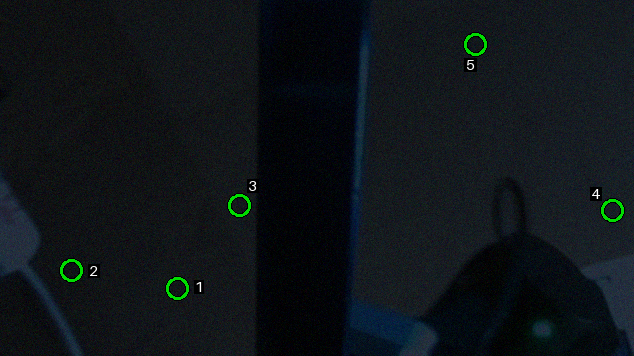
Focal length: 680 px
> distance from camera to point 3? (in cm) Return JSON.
{"answer_cm": 100.5}
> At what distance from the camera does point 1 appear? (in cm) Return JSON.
{"answer_cm": 83.0}
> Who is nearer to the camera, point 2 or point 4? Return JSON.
{"answer": "point 2"}
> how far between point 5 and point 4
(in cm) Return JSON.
{"answer_cm": 28.3}
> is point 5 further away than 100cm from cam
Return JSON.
{"answer": false}
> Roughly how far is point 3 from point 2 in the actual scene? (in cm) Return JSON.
{"answer_cm": 36.8}
